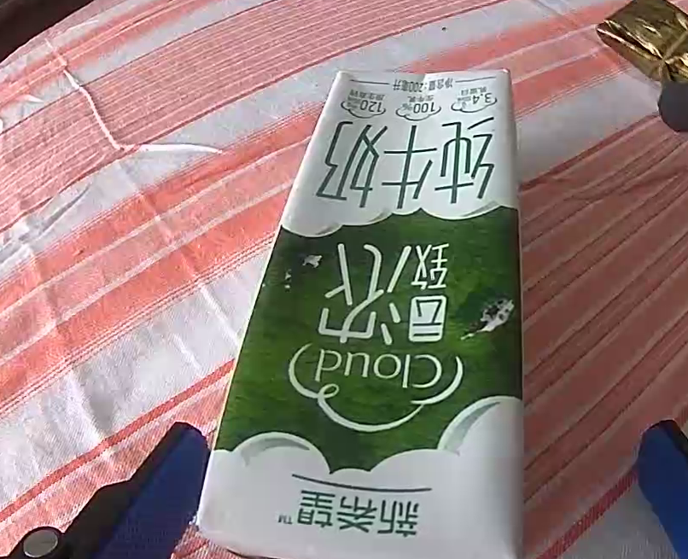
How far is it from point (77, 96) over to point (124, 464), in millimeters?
195 millimeters
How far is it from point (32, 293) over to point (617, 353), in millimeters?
177 millimeters
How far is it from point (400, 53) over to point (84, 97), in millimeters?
154 millimeters
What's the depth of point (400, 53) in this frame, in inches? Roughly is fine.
The camera is 8 inches from point (400, 53).
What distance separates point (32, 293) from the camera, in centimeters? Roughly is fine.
Around 15 centimeters.
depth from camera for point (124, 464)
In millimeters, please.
116 millimeters, roughly.
